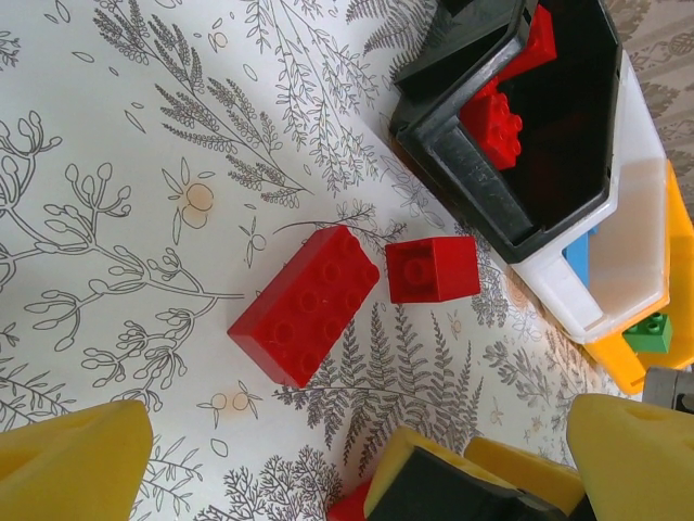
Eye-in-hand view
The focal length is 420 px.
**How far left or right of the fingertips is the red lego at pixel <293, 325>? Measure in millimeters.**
Left: 23 millimeters

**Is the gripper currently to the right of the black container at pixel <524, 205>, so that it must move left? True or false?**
False

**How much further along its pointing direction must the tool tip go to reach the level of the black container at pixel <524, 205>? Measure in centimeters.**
16.4 centimeters

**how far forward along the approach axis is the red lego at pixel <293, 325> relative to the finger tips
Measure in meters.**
0.062 meters

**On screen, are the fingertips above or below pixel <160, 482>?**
Above

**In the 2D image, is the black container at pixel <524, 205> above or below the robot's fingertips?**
Above

